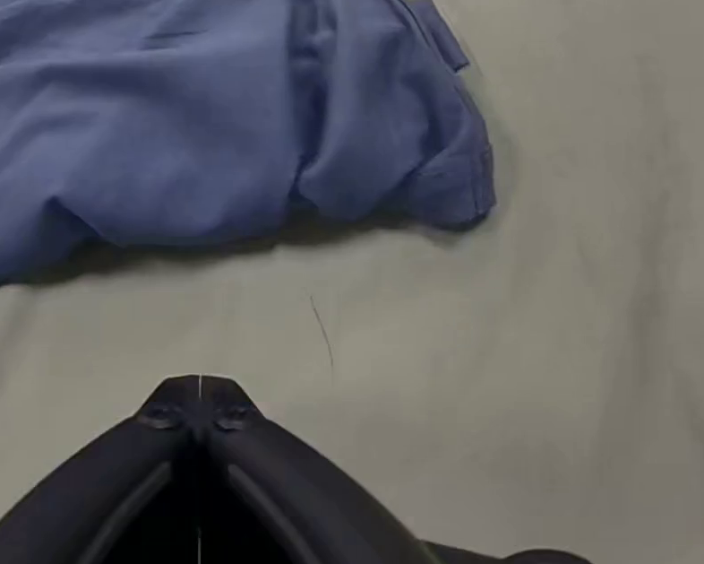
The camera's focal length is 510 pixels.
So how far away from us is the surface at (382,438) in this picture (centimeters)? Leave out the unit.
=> 14
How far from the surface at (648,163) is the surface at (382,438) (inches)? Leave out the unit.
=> 5
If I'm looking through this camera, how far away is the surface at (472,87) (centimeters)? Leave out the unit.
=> 18
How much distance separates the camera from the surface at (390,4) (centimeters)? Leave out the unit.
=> 17
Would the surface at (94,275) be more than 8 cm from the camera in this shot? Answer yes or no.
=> yes
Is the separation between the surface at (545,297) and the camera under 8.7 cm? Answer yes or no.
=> no
